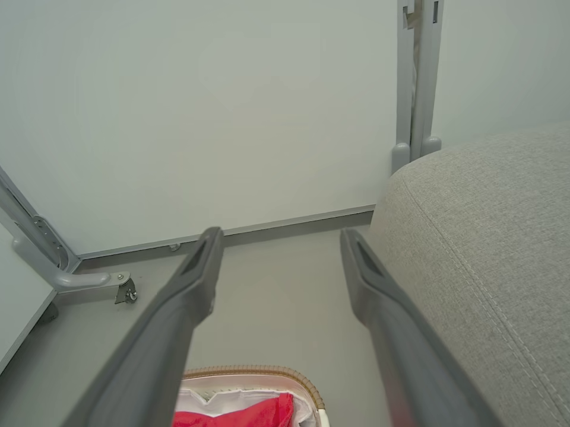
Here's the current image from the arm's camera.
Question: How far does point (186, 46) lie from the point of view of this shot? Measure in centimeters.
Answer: 54.0 centimeters

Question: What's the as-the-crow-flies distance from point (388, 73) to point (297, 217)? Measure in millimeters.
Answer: 350 millimeters

